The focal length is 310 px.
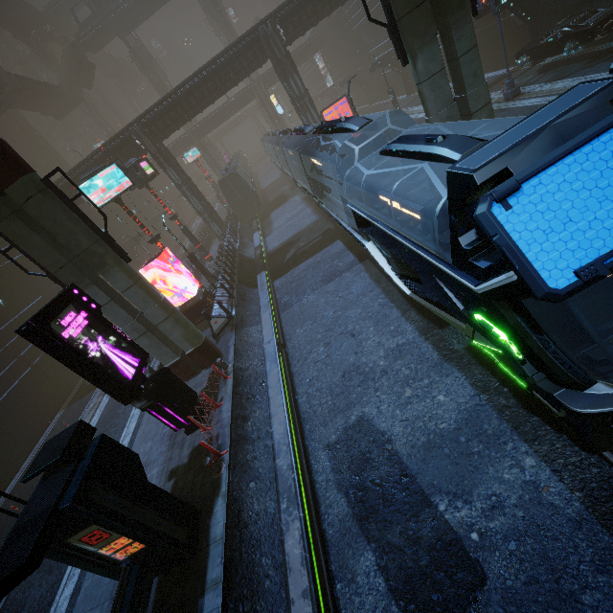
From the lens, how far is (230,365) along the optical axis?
42.7 feet

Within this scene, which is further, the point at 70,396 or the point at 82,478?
the point at 70,396

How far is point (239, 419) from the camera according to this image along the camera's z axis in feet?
35.1

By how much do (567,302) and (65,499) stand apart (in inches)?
342

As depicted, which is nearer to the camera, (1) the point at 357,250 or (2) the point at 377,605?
(2) the point at 377,605

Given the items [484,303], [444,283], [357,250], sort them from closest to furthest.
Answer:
[484,303]
[444,283]
[357,250]

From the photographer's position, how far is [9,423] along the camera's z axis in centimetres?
1781

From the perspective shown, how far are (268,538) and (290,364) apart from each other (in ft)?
20.0

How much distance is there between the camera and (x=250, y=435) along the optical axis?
33.6 ft

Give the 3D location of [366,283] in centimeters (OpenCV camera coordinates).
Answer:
(275, -108, 1410)

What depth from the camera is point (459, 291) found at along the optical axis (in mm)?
5105

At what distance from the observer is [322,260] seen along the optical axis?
18.4 m

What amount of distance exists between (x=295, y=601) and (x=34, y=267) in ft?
101

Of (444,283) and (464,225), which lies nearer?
(464,225)

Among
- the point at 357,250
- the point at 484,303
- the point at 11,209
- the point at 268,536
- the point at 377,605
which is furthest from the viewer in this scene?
the point at 357,250

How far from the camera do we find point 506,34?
21.6 m

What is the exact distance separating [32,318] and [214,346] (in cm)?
687

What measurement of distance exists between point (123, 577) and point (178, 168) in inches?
1228

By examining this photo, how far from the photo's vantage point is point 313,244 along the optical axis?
20922 millimetres

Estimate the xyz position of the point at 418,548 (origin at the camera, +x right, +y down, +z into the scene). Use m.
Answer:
(2.25, 4.87, 6.17)

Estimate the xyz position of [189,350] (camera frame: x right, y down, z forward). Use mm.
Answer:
(-5057, 1878, 13211)

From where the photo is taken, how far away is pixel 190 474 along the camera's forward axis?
376 inches

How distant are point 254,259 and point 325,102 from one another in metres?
60.5
